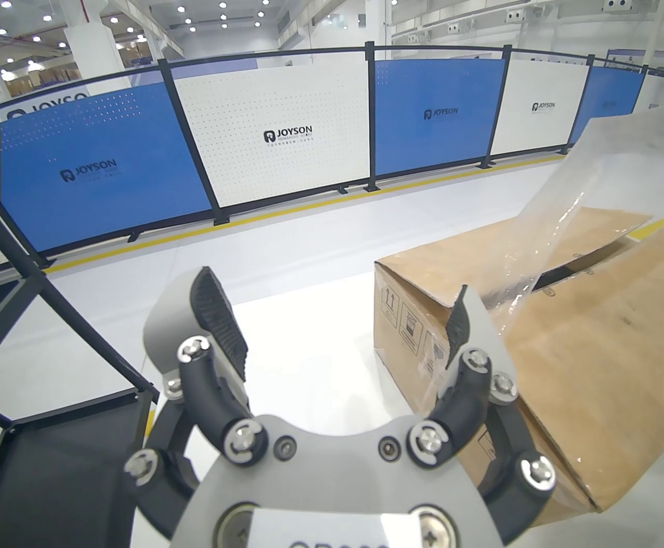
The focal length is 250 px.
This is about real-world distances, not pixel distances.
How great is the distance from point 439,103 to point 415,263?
2727 mm

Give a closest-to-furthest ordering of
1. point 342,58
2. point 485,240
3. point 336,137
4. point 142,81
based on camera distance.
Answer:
1. point 485,240
2. point 142,81
3. point 342,58
4. point 336,137

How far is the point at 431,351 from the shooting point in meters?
0.218

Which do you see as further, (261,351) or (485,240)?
(261,351)

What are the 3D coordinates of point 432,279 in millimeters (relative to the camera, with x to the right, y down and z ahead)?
(87, 5, 230)

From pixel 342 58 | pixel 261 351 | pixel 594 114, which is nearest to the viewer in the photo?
pixel 261 351

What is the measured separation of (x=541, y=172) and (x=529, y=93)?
832mm

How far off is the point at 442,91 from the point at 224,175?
2.112m

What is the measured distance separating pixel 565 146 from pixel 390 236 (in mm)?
3100

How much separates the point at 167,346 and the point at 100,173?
2.478 m

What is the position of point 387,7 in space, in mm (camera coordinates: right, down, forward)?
(1044, -5794, 4937)

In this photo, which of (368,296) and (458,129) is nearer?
(368,296)

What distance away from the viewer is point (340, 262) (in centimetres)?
162.4

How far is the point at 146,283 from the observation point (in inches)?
63.23

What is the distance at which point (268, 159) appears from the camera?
2084mm

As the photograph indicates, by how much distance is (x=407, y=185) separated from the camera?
256.1cm

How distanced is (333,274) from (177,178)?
1512mm

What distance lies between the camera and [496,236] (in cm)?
28.9

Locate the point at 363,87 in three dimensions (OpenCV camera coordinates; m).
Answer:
(0.207, -1.563, 2.012)

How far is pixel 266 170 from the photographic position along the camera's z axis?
2.136m

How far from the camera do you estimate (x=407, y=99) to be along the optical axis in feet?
7.151

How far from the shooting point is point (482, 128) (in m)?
2.551

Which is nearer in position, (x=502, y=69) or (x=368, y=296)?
(x=368, y=296)
